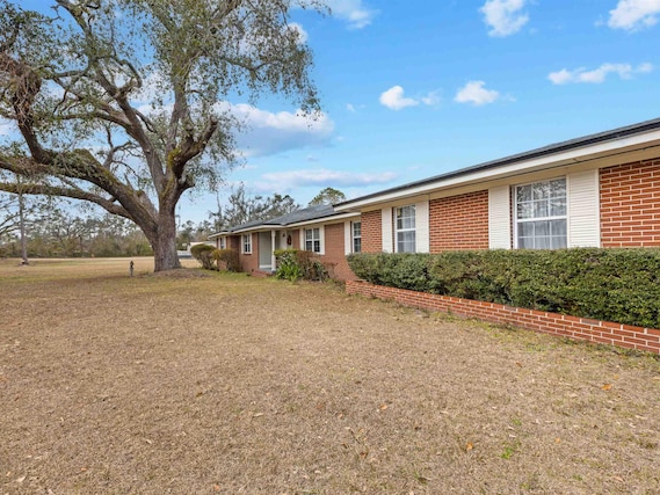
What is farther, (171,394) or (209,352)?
(209,352)

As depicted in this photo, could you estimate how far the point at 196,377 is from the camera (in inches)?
164

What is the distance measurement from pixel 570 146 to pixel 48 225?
64.8m

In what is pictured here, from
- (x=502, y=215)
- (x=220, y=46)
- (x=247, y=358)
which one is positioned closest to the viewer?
(x=247, y=358)

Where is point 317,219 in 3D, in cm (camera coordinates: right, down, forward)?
(-55, -116, 1534)

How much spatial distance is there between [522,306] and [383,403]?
4043 millimetres

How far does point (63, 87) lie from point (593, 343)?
47.6 feet

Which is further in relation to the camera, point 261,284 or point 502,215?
point 261,284

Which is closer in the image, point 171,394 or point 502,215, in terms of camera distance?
point 171,394

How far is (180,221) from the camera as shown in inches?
2885

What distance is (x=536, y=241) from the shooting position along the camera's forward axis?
713 cm

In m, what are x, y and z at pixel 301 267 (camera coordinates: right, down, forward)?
(-1.21, 0.81, 15.17)

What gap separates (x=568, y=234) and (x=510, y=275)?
1280 mm

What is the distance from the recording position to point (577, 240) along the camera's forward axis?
6.38 m

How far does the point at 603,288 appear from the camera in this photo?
16.9 feet

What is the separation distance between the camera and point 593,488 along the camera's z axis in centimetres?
230

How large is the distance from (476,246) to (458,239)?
0.54 m

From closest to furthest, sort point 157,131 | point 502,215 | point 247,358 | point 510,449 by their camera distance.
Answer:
point 510,449 → point 247,358 → point 502,215 → point 157,131

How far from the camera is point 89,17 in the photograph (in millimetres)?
11833

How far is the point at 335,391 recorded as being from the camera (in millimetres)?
3762

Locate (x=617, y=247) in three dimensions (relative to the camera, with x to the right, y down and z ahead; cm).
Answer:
(441, 0, 575)

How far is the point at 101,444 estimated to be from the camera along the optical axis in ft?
9.14

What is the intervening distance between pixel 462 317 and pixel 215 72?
10.8 meters
